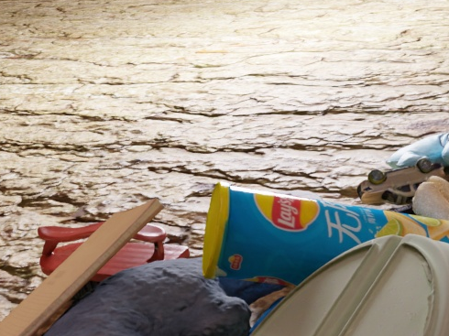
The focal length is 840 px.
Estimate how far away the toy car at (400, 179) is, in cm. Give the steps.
Edge pixels: (357, 194), (443, 174)
True size ≈ 9.0 cm
Size in the image = √((443 - 357)² + (194 - 174)²) = 88 px
Depth = focal length × true size / size in the image = 840 × 9.0 / 88 = 85.9 cm
